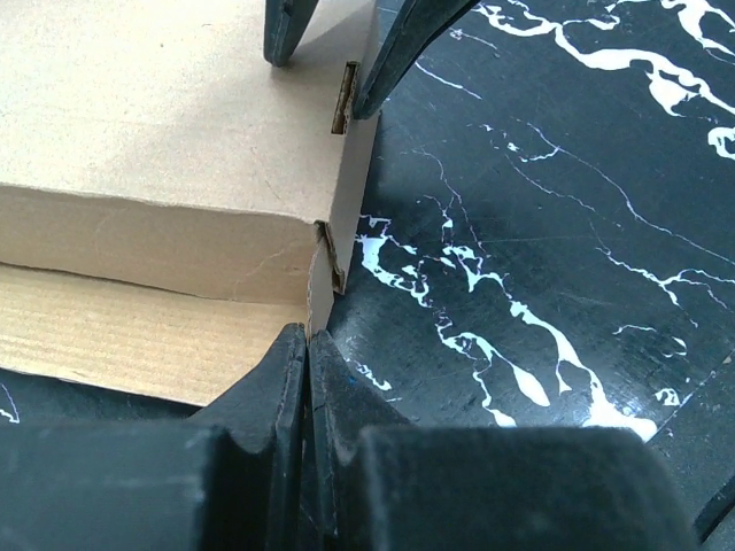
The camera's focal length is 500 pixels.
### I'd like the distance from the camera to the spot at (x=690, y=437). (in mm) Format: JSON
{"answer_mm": 169}

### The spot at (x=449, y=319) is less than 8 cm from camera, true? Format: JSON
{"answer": false}

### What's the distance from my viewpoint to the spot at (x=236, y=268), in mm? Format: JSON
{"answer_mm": 159}

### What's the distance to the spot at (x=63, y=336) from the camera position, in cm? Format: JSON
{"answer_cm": 17.1}

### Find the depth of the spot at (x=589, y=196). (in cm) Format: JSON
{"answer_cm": 19.9}

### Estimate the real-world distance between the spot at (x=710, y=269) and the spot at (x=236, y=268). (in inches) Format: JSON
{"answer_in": 6.5}

